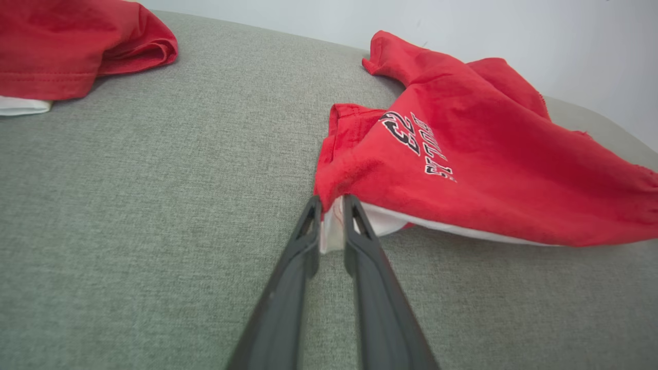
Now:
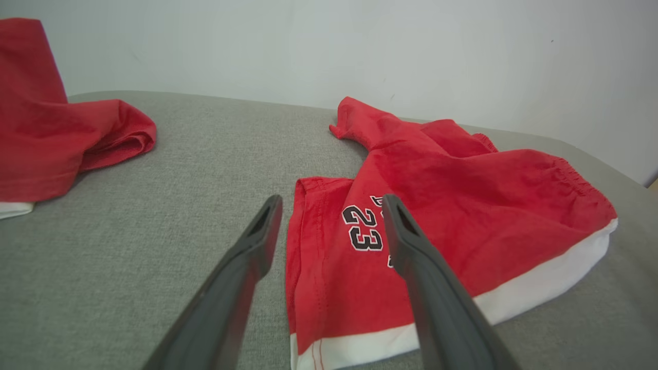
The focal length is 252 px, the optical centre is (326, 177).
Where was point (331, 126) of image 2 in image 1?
[364, 60]
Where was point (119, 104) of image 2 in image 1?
[139, 8]
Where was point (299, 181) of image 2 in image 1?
[334, 106]
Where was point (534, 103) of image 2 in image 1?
[575, 69]
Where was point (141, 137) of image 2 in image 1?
[163, 47]
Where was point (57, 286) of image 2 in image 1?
[79, 185]
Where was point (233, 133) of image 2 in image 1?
[259, 56]
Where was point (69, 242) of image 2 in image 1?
[90, 143]
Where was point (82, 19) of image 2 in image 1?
out of view
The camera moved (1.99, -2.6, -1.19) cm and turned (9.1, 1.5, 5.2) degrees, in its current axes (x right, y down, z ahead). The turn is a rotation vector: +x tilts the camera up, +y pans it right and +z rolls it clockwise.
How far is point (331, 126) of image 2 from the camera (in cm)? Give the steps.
Same point in image 1: (364, 60)
Lens distortion: small
With the camera's turn undone = (364, 60) rotated by (-9.1, -1.5, -5.2) degrees = (347, 103)
Shift in y = 103 − 126 = -23 px
Pixels from centre = 103 − 177 = -74 px
Depth = (focal length × move down − pixels from centre × move ahead) ÷ shift = (252 × (-2.6) − (-74) × (-1.19)) ÷ (-23) = (-655.2 − 88.06) ÷ (-23) = -743.26 ÷ (-23) = 32.3 cm
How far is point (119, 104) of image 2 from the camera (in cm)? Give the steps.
Same point in image 1: (139, 8)
Lens distortion: too large to triangulate
Depth by eye ≈ 23.3 cm
